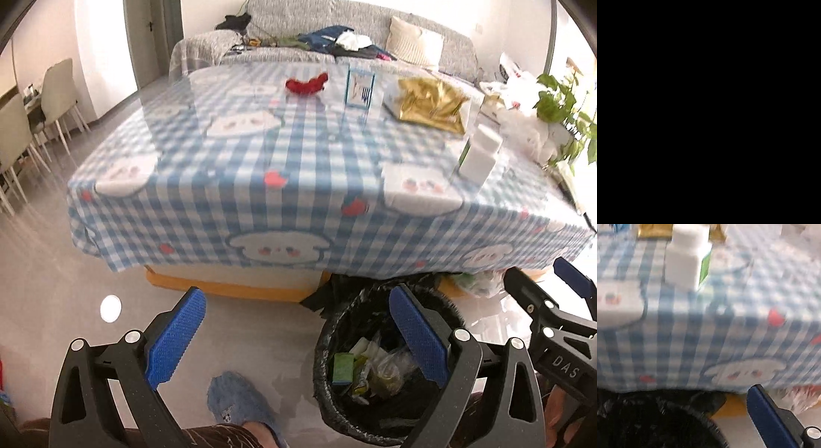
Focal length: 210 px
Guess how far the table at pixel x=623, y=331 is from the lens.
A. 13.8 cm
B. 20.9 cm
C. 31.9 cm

B

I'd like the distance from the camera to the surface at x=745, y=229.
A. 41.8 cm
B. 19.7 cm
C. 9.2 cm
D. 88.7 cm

A

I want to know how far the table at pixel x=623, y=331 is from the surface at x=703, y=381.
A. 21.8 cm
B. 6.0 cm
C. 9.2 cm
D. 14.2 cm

D

